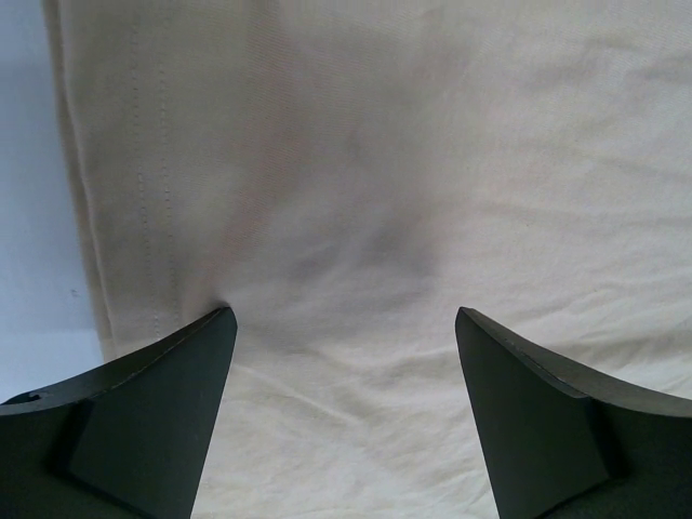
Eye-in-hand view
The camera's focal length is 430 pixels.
Prompt: Distance of point (x=103, y=229) from the lens (cm)? Answer in JSON.
Response: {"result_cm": 13.0}

Prompt: is point (x=313, y=334) behind point (x=443, y=145) depth-wise
Answer in JSON.
Response: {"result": true}

Prompt: Can you tell if point (x=129, y=296) is more than 34 centimetres away from the camera? Answer in JSON.
Response: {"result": false}

Prompt: Camera-to-point (x=542, y=142) range (cm)? Answer in JSON.
Response: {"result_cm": 15.1}

Prompt: How far into the scene is point (x=292, y=241), counting from the camera (cm)? Answer in JSON.
Response: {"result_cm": 14.7}

Prompt: How far would I have to move to get from point (x=292, y=241) to point (x=542, y=142) in a straight line (cm)? Answer in JSON.
Response: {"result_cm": 9.6}

Prompt: How far into the scene is point (x=674, y=47), counting from the camera (cm)? Answer in JSON.
Response: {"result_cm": 14.5}

Prompt: Say how far point (x=674, y=47) is from point (x=443, y=145). Use cm. Answer in JSON.
Response: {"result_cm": 8.8}

